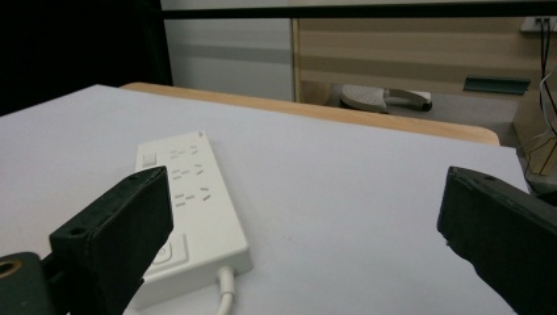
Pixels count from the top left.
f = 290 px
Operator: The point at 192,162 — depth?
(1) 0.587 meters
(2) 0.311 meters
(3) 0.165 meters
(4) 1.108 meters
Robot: 2
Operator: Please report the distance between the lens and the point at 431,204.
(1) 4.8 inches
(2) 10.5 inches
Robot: 2
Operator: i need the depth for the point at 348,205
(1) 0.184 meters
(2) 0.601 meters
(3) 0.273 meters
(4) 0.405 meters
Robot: 3
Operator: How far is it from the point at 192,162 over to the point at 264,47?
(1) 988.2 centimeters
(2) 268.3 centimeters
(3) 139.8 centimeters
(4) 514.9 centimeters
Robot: 3
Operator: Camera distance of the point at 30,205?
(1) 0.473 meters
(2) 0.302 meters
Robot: 2
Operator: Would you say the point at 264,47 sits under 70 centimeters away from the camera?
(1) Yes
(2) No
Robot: 2
